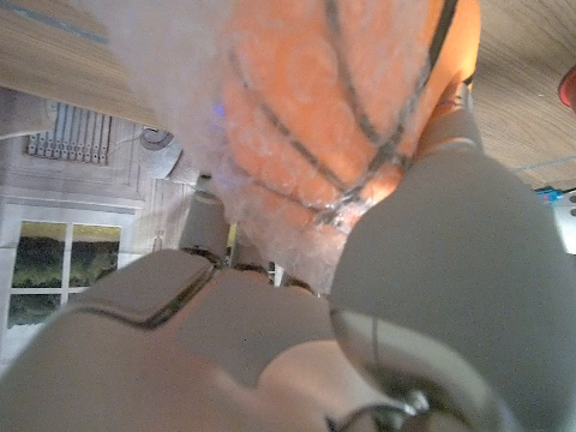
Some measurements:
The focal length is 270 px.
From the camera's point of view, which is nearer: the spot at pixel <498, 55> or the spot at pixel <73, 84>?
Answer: The spot at pixel <498, 55>.
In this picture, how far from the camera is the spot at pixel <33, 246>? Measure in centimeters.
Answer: The spot at pixel <33, 246> sits about 56.0 centimetres away.
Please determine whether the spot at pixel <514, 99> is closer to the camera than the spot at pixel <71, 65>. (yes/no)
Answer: Yes.
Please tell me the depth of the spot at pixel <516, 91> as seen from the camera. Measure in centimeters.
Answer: Maybe 34.2 centimetres.
